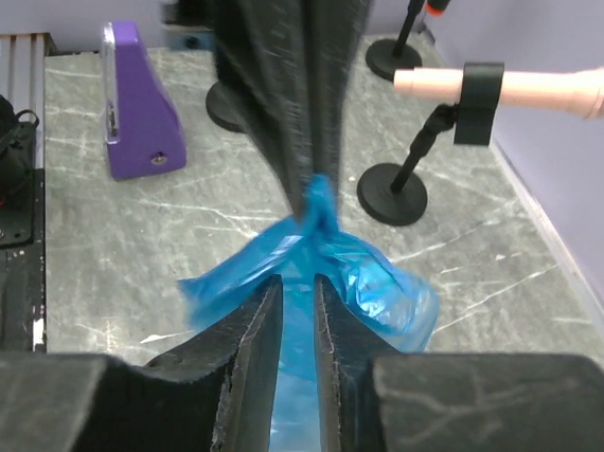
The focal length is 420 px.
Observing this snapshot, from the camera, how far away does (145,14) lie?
2.374 ft

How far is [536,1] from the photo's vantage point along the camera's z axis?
633 millimetres

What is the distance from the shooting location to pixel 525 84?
42.2cm

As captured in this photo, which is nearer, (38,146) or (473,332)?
(473,332)

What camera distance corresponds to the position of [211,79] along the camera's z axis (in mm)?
717

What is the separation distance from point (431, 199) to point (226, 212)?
0.32 meters

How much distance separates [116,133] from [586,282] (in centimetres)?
70.9

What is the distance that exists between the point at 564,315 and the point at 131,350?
0.58 metres

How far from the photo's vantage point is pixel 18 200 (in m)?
0.55

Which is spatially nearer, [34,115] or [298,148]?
[298,148]

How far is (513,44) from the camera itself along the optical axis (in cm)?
68.7

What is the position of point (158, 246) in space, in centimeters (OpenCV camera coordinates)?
(-19.0, 2.7, 55.5)

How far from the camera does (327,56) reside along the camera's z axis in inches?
4.84

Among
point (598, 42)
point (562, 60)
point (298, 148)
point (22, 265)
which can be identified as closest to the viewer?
point (298, 148)

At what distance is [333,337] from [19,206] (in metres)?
0.59

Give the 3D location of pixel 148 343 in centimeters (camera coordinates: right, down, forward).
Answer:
(-18.1, 13.9, 49.3)

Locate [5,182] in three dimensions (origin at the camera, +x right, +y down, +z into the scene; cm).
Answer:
(-37.5, -5.5, 53.2)

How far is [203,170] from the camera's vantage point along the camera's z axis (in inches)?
24.55

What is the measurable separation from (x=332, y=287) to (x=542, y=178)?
2.245 feet

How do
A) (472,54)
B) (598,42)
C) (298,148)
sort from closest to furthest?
1. (298,148)
2. (598,42)
3. (472,54)

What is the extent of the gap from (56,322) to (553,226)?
2.414 feet

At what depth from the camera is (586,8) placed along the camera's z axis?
562mm

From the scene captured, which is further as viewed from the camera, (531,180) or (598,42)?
(531,180)
